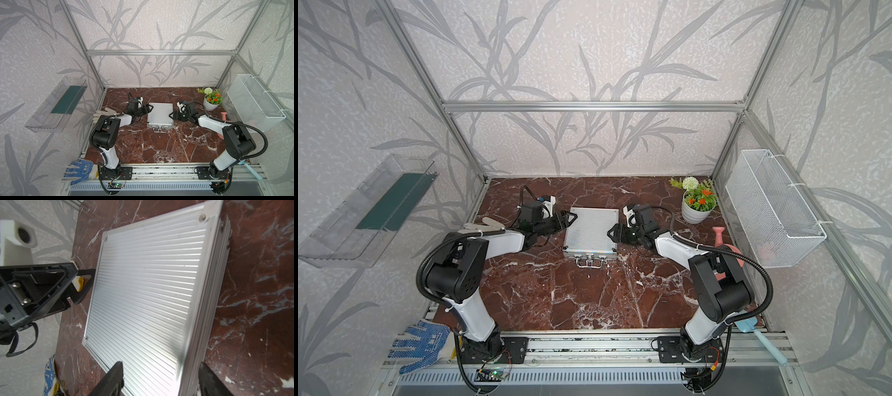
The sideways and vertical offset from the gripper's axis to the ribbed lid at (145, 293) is 0.7 inches left and 1.3 inches up.
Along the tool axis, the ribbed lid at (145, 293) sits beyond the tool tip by 2.5 inches.
